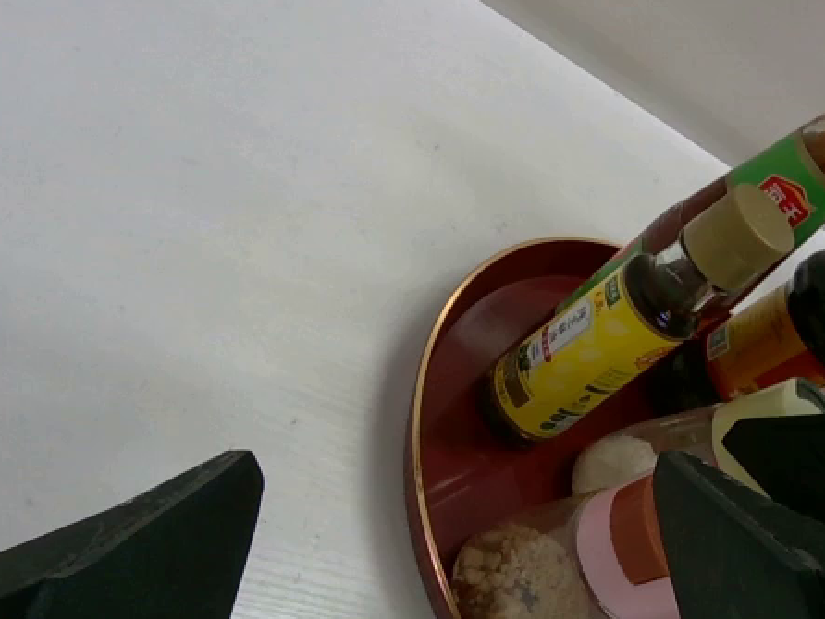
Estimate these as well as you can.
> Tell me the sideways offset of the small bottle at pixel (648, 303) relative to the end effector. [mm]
Right by 67 mm
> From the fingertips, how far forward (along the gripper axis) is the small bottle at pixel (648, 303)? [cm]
10.6 cm
